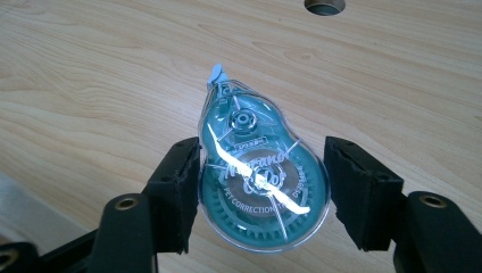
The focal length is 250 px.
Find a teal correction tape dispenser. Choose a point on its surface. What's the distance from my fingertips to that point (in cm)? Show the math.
Where the fingertips would meet: pixel (260, 150), depth: about 11.2 cm
Teal correction tape dispenser: pixel (265, 184), depth: about 8.1 cm
Ahead = object depth - fingertip depth = 8.1 - 11.2 = -3.1 cm
Right of the fingertips: about -0.1 cm
Down from the fingertips: about 0.9 cm
Total distance = sqrt(ahead^2 + right^2 + down^2) = sqrt((-3.1)^2 + (-0.1)^2 + 0.9^2) = 3.2 cm
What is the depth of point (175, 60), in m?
0.27
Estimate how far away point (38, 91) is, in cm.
26.5
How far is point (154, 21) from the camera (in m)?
0.31
